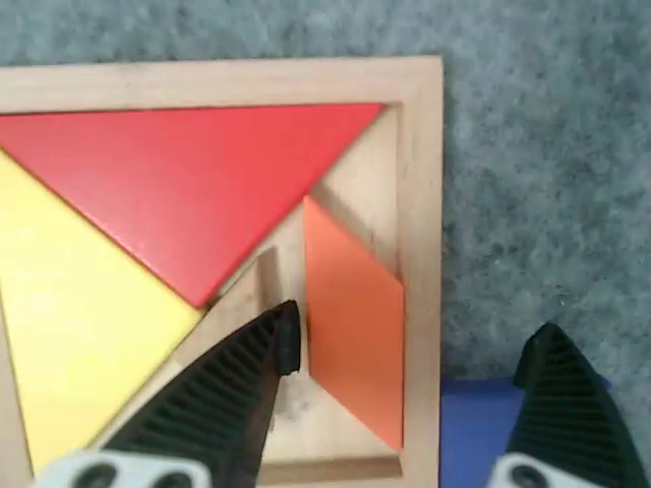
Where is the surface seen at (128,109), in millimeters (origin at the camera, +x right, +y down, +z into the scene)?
(-49, -33, 120)

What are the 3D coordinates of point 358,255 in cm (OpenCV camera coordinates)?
(1.0, 0.5, 12.6)

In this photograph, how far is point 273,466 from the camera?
0.463 ft

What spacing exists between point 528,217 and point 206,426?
0.098 m

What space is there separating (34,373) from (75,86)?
0.081m

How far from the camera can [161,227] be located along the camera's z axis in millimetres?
125

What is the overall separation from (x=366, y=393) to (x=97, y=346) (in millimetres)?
78

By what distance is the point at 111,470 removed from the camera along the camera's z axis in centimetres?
7.4

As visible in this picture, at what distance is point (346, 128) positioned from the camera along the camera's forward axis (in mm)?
121

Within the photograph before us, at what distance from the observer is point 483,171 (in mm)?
126

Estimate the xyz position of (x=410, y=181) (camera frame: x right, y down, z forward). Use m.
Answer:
(0.024, -0.015, 0.123)

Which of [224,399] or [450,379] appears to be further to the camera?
[450,379]

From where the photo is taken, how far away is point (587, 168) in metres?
0.126

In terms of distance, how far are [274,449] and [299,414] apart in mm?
14

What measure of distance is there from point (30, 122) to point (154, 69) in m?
0.035

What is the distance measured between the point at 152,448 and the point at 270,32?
9.8cm

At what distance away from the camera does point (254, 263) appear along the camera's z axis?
0.422 feet

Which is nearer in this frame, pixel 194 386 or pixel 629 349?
pixel 194 386

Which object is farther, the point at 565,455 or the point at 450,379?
the point at 450,379

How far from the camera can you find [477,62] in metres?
0.122

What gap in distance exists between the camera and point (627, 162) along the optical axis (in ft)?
0.414
